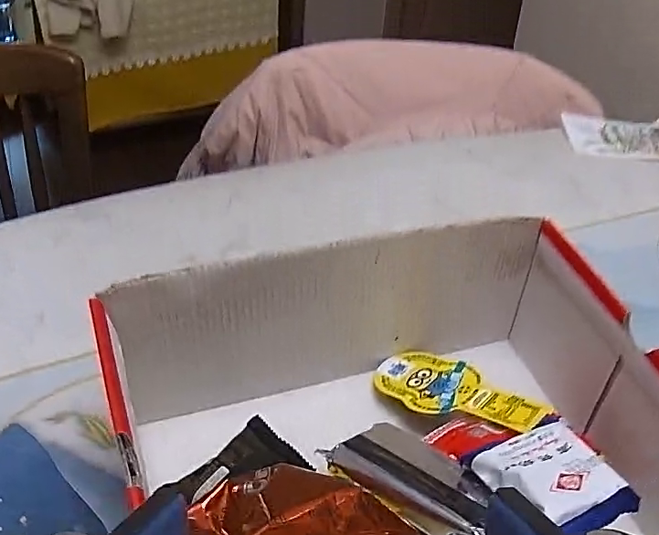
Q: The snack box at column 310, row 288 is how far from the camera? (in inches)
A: That's 15.4 inches.
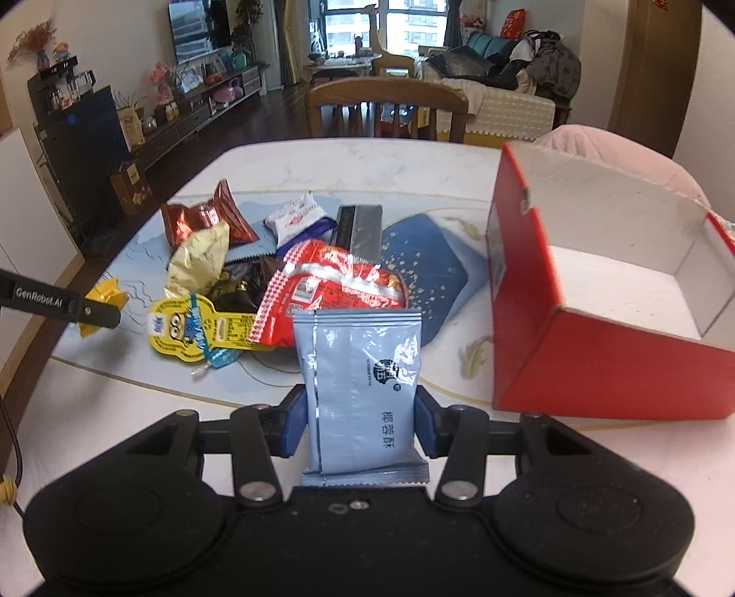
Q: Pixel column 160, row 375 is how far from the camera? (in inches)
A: That's 9.6 inches.
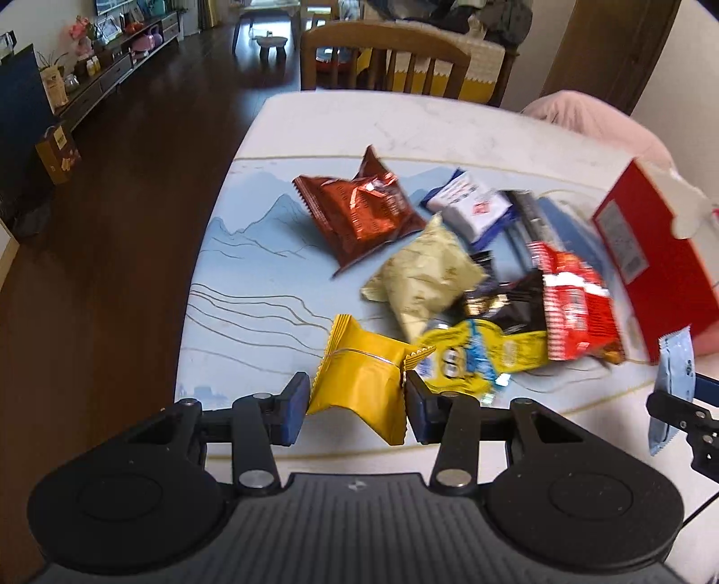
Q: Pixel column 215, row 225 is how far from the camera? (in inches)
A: That's 10.7 inches.
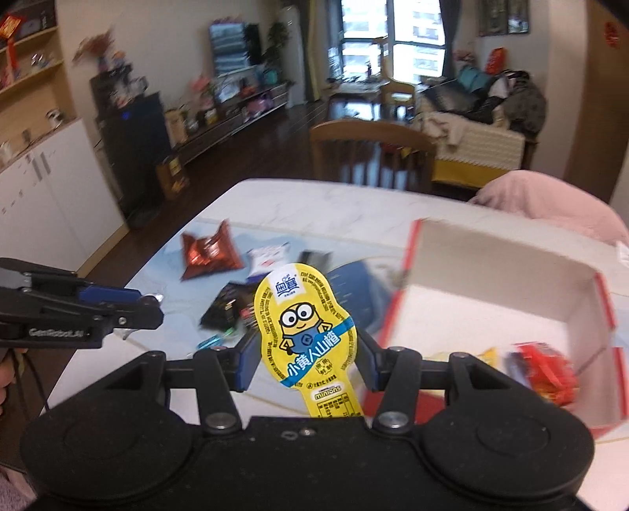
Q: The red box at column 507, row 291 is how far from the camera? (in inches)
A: That's 13.1 inches.
